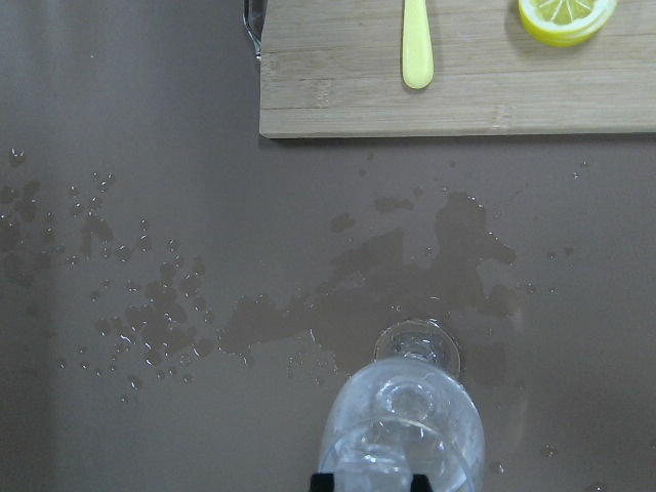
| sensor-to-point at column 91, row 46 distance (inches) | 17 |
| more remote of the point at column 268, row 409 and the point at column 631, row 353 | point at column 268, row 409 |
| depth of the point at column 105, row 402 (inches) | 17 |
| the point at column 167, row 343 vs the point at column 516, row 346 closest | point at column 516, row 346 |
| the point at column 461, row 349 depth from viewpoint (inches) | 15 |
| straight-line distance the point at column 516, row 346 to the point at column 105, row 402 (inches) | 14 |
